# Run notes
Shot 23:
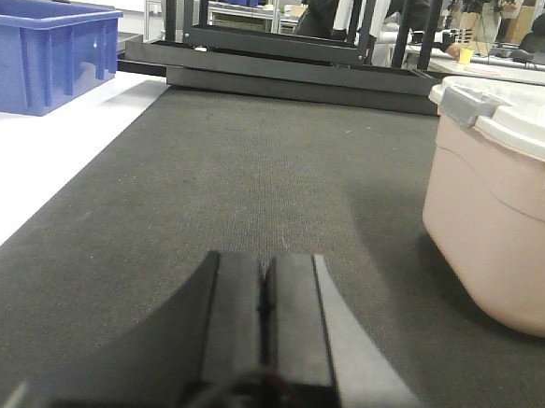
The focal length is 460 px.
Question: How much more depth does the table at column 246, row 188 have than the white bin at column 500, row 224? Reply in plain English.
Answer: Relative to the camera, the table at column 246, row 188 is deeper than the white bin at column 500, row 224 by 22.2cm.

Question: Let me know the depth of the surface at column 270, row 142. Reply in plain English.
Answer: The estimated depth of the surface at column 270, row 142 from the camera is 74.3cm.

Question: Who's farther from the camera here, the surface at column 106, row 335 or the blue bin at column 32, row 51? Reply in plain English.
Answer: Ranking the surface at column 106, row 335 and the blue bin at column 32, row 51 by depth, the farther comes out as the blue bin at column 32, row 51.

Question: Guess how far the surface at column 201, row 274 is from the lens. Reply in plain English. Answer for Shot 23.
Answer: The depth of the surface at column 201, row 274 is 10.0cm.

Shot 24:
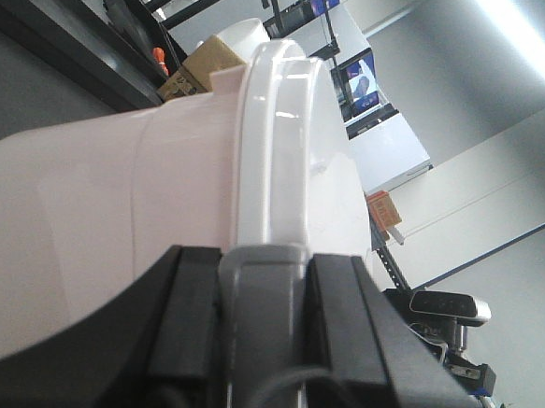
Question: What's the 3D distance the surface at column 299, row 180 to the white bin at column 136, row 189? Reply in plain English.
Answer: Measured in 3D, the distance from the surface at column 299, row 180 to the white bin at column 136, row 189 is 5.8cm.

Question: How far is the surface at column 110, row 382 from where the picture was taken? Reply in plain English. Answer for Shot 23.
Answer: The camera is separated from the surface at column 110, row 382 by 6.3cm.

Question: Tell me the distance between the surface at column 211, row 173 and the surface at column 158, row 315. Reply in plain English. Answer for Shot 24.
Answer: The vector from the surface at column 211, row 173 to the surface at column 158, row 315 has a length of 6.0cm.

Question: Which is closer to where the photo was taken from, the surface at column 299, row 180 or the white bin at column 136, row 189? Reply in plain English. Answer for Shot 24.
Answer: In the depth comparison of the surface at column 299, row 180 and the white bin at column 136, row 189, the closer one is the surface at column 299, row 180.

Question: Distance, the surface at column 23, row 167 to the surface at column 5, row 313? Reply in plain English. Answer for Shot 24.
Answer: The Euclidean distance from the surface at column 23, row 167 to the surface at column 5, row 313 measures 5.1cm.

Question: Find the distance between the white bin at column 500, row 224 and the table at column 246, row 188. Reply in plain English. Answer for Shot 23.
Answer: The white bin at column 500, row 224 and the table at column 246, row 188 are 29.4cm apart.

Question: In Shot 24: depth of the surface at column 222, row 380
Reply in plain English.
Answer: Relative to the camera, the surface at column 222, row 380 sits at a depth of 9.0cm.

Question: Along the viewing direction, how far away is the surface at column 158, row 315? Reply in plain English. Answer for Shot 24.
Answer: Seen from the camera, the surface at column 158, row 315 lies at a depth of 8.3cm.

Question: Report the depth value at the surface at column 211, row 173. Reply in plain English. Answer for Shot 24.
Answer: The depth of the surface at column 211, row 173 is 13.6cm.

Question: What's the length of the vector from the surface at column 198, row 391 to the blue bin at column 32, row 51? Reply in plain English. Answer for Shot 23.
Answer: From the surface at column 198, row 391 to the blue bin at column 32, row 51 it is 79.0cm.

